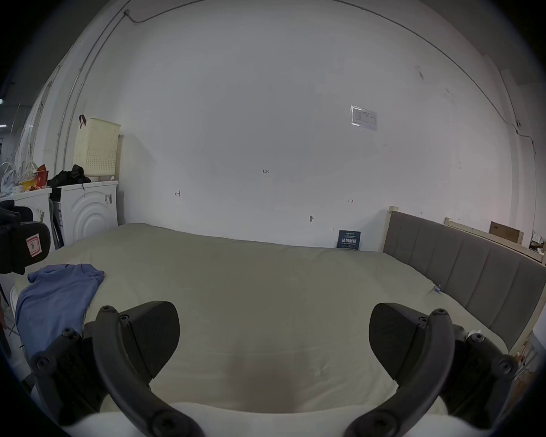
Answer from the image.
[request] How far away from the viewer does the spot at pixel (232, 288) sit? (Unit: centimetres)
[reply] 56.5 centimetres
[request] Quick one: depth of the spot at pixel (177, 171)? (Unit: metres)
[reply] 1.107 metres
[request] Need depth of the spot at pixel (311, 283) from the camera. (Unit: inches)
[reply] 25.5 inches
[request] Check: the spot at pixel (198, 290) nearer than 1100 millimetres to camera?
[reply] yes
